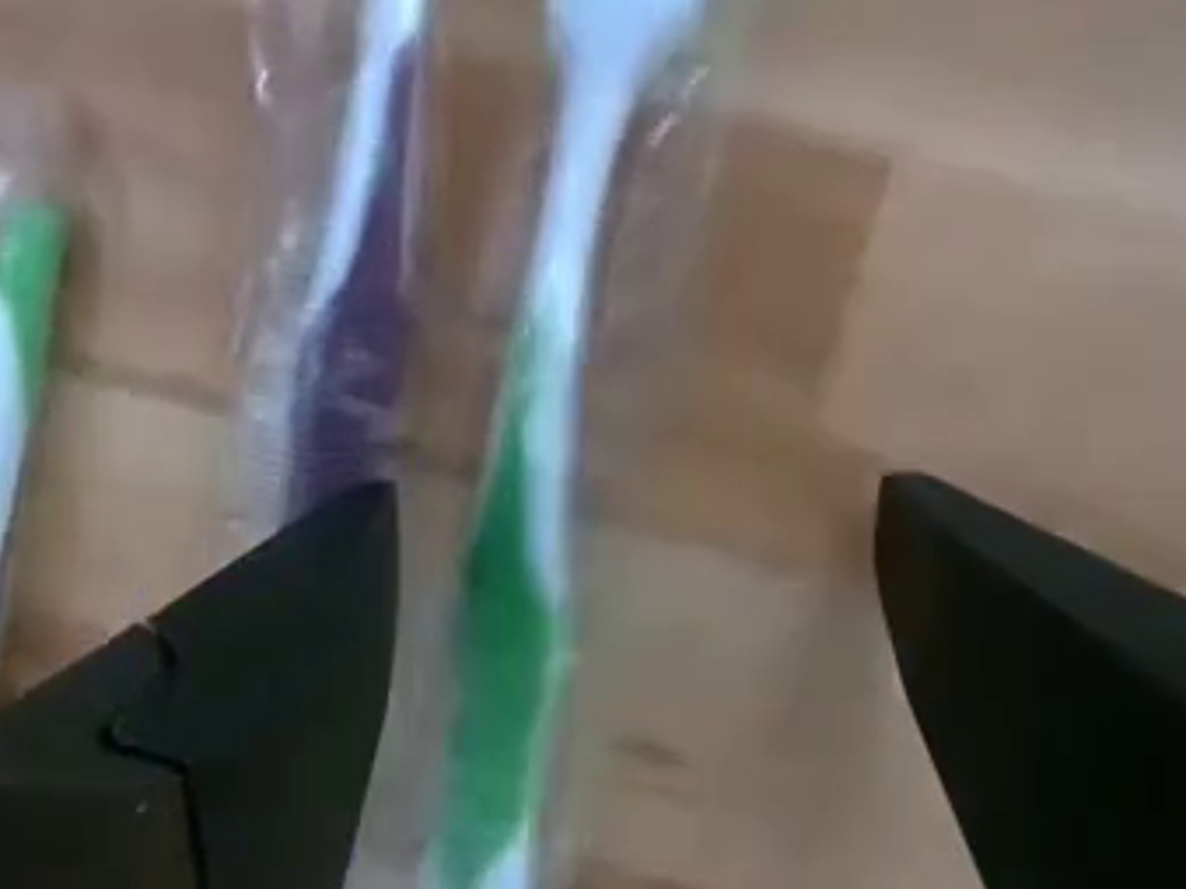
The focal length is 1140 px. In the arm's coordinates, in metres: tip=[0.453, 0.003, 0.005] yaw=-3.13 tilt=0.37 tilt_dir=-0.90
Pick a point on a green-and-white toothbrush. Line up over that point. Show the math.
Green-and-white toothbrush: pixel (537, 498)
Going straight down, the gripper lands at: (672, 497)
Offset right in the picture ≈ -0.014 m
Offset up in the picture ≈ -0.001 m
Picture right, in the arm's axes = (cos(yaw), sin(yaw)) = (cos(-3.13), sin(-3.13)) = (-1.000, -0.012)
Picture up, in the arm's axes = (-sin(yaw), cos(yaw)) = (0.012, -1.000)
Move = offset right * picture right + offset up * picture up = -0.014 * (-1.000, -0.012) + (-0.001) * (0.012, -1.000) = (0.014, 0.001) m
Target = tip + move = (0.453, 0.003) + (0.014, 0.001) = (0.467, 0.004) m
Distance to move = sqrt(0.014^2 + 0.001^2) = 0.014 m
Already lined up (within 0.02 m)? 0.014 < 0.02, so yes
